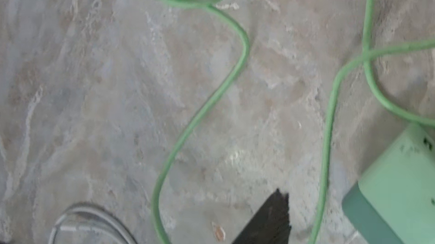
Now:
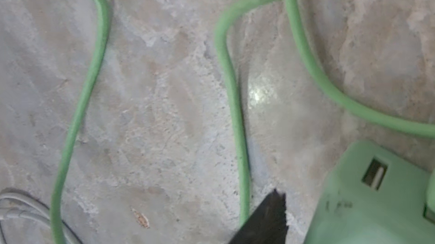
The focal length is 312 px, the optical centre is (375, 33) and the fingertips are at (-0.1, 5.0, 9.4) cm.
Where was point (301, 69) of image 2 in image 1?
[389, 112]
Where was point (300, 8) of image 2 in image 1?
[396, 72]
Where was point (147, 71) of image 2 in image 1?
[263, 106]
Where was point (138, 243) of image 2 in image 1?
out of view
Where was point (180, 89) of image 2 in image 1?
[288, 122]
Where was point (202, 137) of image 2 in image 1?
[298, 160]
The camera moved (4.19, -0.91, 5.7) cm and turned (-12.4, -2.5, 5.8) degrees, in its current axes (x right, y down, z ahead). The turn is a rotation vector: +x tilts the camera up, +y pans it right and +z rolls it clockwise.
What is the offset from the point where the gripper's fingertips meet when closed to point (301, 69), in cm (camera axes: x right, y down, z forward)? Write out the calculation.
In image 1: (389, 112)
Lens distortion: small
Corrected for the turn = (389, 112) rotated by (12.4, 2.5, -5.8) degrees = (406, 41)
Disparity in x = 406 − 301 = 105 px
Pixels from centre = 406 − 375 = 31 px
Depth = (focal length × move right − pixels from centre × move ahead) / disparity = (312 × 4.19 − 31 × 5.7) / 105 = (1307.28 − 176.7) / 105 = 1130.58 / 105 = 10.8 cm
Right of the camera ≈ -2.6 cm
Down from the camera ≈ 1.1 cm
Offset = (right, down, depth) − fingertips = (-2.6, 1.1, 10.8) − (-0.1, 5.0, 9.4) = (-2.5, -3.9, 1.4) cm
If I closed now, would that point be between the fingertips? no
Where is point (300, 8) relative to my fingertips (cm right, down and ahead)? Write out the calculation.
In image 1: (396, 72)
Lens distortion: small
Corrected for the turn = (396, 72) rotated by (12.4, 2.5, -5.8) degrees = (410, 1)
Disparity in x = 410 − 300 = 110 px
Pixels from centre = 410 − 375 = 35 px
Depth = (focal length × move right − pixels from centre × move ahead) / disparity = (312 × 4.19 − 35 × 5.7) / 110 = (1307.28 − 199.5) / 110 = 1107.78 / 110 = 10.1 cm
Right of the camera = (x − centre x) × depth / focal length = (300 − 375) × 10.1 / 312 = -2.4 cm
Down from the camera = (y − centre y) × depth / focal length = (8 − 33) × 10.1 / 312 = -0.8 cm
Offset = (right, down, depth) − fingertips = (-2.4, -0.8, 10.1) − (-0.1, 5.0, 9.4) = (-2.3, -5.8, 0.7) cm
If I closed now, would that point be between the fingertips? no
